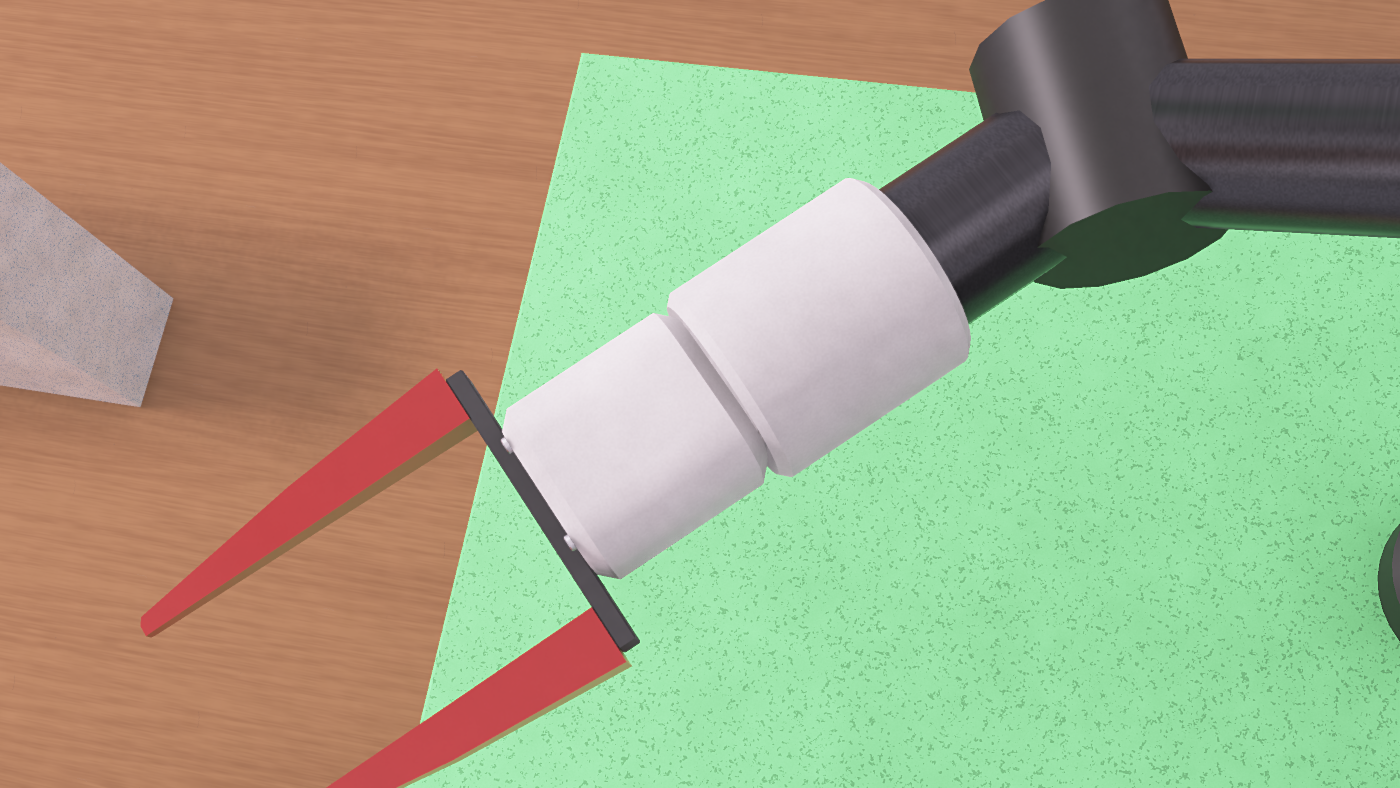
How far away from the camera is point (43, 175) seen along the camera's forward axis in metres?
1.985

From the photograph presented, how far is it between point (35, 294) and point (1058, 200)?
139.9cm

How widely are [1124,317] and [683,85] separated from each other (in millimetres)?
254

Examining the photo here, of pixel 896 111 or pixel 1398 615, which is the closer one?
pixel 1398 615

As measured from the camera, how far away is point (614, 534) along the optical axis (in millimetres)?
463

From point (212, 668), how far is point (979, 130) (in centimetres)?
144.9

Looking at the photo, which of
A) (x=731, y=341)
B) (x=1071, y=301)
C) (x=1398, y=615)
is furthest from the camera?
(x=1071, y=301)

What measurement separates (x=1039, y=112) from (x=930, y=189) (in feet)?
0.129

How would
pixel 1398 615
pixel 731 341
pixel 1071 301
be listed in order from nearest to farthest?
pixel 731 341, pixel 1398 615, pixel 1071 301

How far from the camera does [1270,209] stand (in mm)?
465

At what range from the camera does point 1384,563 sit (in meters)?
0.712

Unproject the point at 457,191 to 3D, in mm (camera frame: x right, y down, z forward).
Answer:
(-277, -231, 1889)

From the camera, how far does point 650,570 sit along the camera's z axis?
0.779 meters

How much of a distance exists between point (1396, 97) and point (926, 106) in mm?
400

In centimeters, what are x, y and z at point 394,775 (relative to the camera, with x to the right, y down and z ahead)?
(-8.6, 10.8, 46.8)

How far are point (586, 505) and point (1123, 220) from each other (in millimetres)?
174

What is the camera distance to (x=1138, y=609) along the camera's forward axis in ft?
2.420

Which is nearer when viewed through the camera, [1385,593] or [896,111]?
[1385,593]

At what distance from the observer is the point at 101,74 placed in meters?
2.017

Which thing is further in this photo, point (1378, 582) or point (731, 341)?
point (1378, 582)

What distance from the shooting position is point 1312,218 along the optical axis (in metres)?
0.462

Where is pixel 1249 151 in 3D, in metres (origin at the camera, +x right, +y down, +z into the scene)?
(0.152, -0.067, 0.459)

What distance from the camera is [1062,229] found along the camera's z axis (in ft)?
1.555
